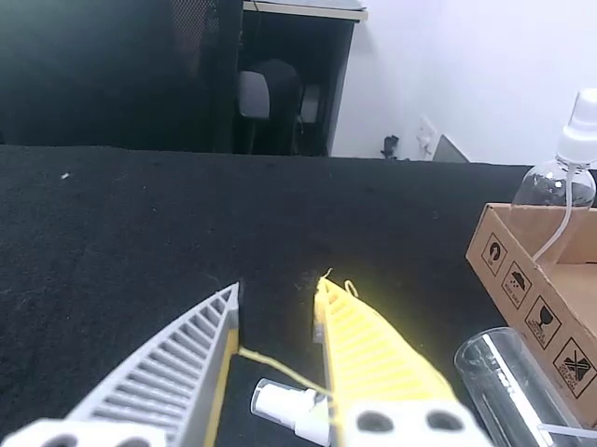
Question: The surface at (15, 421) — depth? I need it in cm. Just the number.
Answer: 25.4

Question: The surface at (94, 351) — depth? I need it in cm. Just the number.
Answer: 29.9

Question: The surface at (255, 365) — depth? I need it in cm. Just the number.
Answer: 29.7

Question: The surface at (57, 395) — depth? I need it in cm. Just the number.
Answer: 27.1

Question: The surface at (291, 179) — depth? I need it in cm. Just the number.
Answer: 51.2

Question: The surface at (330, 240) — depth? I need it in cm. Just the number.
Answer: 42.0

